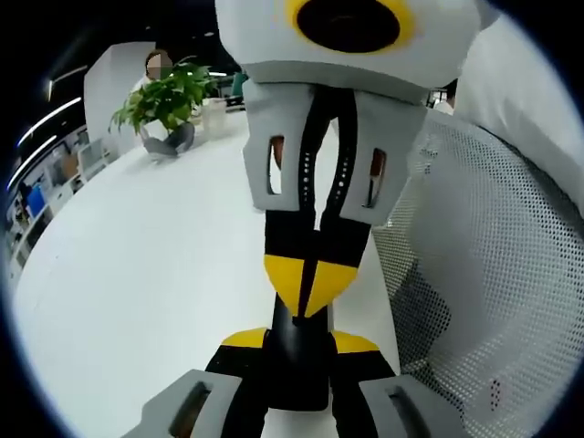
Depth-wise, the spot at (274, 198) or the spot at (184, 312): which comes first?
spot at (274, 198)

